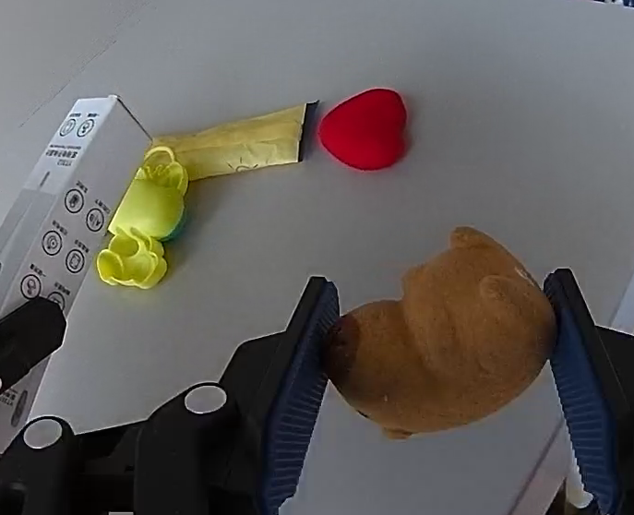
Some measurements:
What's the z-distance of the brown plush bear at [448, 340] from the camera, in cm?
10.0 cm
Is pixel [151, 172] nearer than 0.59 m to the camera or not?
Yes
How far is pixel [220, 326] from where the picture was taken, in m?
0.265 m
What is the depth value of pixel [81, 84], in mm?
481 mm
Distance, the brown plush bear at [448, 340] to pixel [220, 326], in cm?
18.0 cm
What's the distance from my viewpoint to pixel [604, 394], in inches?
3.0 in
